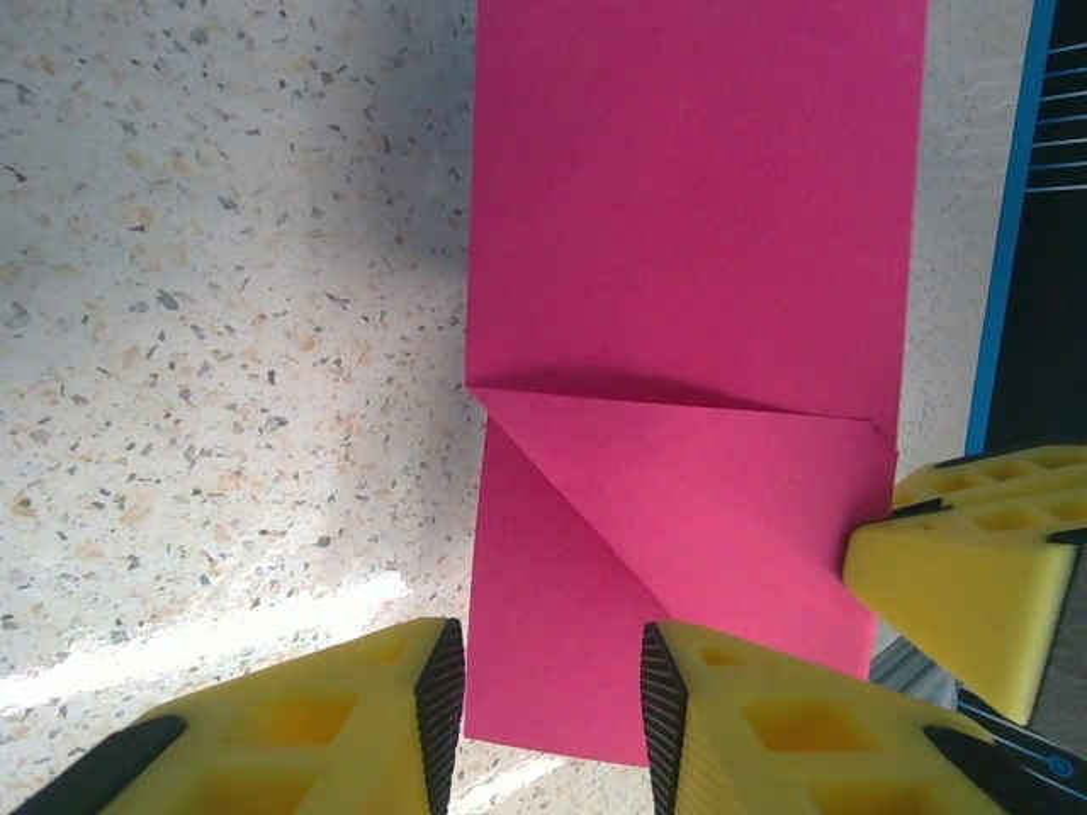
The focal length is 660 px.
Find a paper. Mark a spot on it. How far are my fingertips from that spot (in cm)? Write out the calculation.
Where the fingertips would meet: at (552, 649), depth ≈ 9.3 cm
Paper: at (692, 185), depth ≈ 13.6 cm
Forward = object depth − fingertip depth = 13.6 − 9.3 = 4.3 cm
Right of the fingertips ≈ 2.9 cm
Down from the fingertips ≈ -8.0 cm
Distance = √(forward² + right² + down²) = √(4.3² + 2.9² + (-8.0)²) = 9.5 cm
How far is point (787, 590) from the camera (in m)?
0.15
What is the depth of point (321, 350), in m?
0.17
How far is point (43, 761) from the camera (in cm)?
14.7
